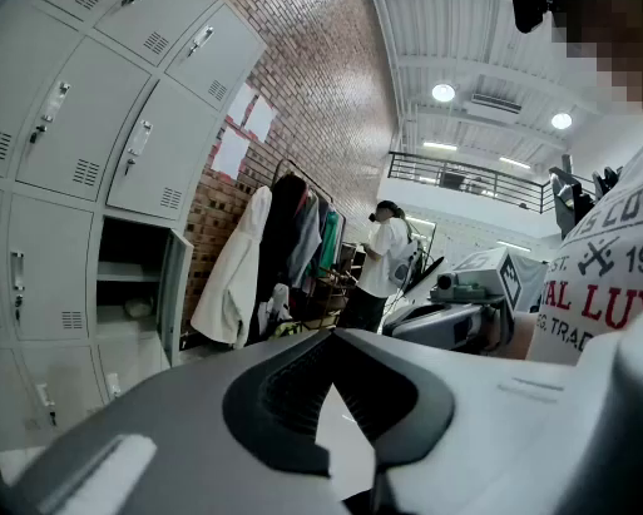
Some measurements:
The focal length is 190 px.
(1) Measured from the camera, is the spot at pixel 216,300 farther than the spot at pixel 260,129? (Y/N)
Solution: N
(2) What distance separates the spot at pixel 204,114 from the camera? (in metres)
Solution: 0.52
(3) Need the closer of the spot at pixel 360,89 and the spot at pixel 468,152 to the camera.
Solution: spot at pixel 360,89
(4) Which lies at a shorter distance from the camera: the spot at pixel 329,102 or the spot at pixel 466,177?
Solution: spot at pixel 329,102
(5) How far is the spot at pixel 204,114 located from the spot at pixel 260,129? (in metres)
Solution: 0.82
